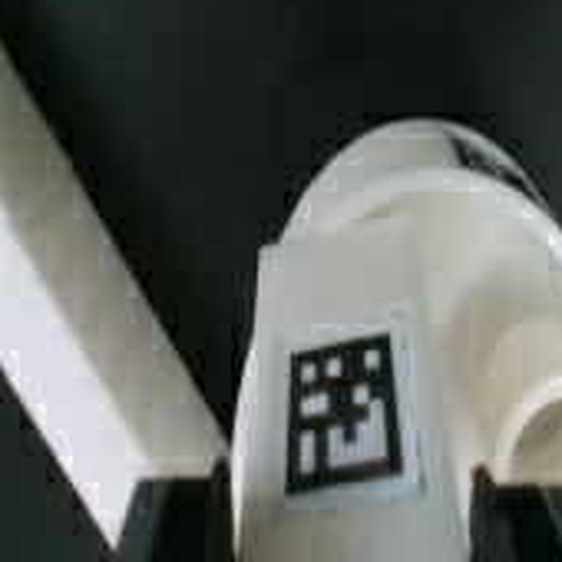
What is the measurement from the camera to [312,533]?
77 mm

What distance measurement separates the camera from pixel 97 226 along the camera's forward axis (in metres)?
0.163

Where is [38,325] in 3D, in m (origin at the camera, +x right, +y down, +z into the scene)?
(-0.063, 0.006, 0.142)

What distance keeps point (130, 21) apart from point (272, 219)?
0.170 ft

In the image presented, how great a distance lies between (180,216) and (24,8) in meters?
0.055

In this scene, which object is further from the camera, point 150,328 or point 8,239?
point 150,328

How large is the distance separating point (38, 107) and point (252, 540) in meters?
0.119

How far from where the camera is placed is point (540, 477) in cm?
14.9

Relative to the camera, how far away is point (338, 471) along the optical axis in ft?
0.264

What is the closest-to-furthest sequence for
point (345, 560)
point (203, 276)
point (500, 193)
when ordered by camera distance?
point (345, 560) → point (500, 193) → point (203, 276)

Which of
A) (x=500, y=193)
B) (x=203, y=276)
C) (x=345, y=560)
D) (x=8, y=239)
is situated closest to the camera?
(x=345, y=560)

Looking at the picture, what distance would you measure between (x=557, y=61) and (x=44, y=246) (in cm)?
14.0

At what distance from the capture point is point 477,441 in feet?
0.500

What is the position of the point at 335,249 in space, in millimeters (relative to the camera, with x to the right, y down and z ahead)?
(11, -4, 109)

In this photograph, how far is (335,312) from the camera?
9.6cm

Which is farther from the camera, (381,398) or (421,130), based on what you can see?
(421,130)

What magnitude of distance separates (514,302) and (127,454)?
109 mm

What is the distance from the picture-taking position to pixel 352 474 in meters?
0.080

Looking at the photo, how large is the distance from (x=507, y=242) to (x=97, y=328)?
0.113 metres

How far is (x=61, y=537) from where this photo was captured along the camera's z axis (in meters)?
0.196

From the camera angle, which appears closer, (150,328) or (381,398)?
(381,398)

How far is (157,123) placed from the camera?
0.517 ft

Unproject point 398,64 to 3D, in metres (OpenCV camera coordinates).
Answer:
(0.033, -0.034, 0.143)
